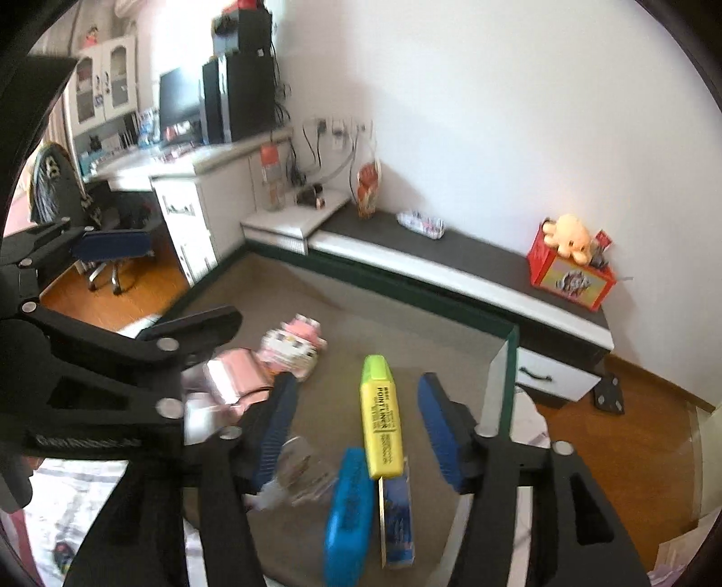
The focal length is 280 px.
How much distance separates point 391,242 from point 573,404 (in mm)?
1119

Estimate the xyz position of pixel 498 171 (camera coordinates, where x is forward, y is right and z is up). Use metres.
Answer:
(0.840, 0.528, 0.509)

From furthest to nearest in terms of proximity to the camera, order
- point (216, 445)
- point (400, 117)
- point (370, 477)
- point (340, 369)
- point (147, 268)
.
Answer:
1. point (147, 268)
2. point (400, 117)
3. point (340, 369)
4. point (370, 477)
5. point (216, 445)

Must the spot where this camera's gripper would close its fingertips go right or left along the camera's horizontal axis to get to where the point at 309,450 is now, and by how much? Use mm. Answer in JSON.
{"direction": "left", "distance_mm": 31}

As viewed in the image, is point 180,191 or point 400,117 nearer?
point 180,191

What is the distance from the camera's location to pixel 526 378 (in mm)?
913

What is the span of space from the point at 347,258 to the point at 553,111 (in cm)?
93.7

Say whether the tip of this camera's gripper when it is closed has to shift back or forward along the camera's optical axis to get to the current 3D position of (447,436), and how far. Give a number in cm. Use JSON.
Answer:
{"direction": "back", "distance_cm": 5.2}

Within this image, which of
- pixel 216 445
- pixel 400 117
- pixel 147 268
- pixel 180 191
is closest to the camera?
pixel 216 445

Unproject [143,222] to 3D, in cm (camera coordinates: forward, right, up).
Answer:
(132.1, -134.1, 55.1)

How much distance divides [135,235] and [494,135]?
1057mm

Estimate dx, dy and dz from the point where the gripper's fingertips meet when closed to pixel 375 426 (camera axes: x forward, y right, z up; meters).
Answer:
(0.049, 0.012, -0.044)

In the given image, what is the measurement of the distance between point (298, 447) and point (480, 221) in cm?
109.0

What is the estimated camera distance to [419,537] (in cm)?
13.9

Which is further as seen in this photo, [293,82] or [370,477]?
[293,82]

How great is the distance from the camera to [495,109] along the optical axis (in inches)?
27.13

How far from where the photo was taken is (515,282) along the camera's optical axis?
85.6cm

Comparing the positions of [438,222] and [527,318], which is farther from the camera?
[438,222]

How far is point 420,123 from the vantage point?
2.759ft

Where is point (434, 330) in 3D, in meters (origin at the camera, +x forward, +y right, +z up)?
(0.248, 0.072, -0.019)

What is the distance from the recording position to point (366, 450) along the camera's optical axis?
0.557 feet

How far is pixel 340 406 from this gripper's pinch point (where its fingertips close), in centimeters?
9.4

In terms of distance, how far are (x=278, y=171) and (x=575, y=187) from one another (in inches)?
44.42

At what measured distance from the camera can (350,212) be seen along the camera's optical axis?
1.101 meters

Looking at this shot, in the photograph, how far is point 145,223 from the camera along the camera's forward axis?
1.339 meters

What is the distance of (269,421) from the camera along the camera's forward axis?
0.082 metres
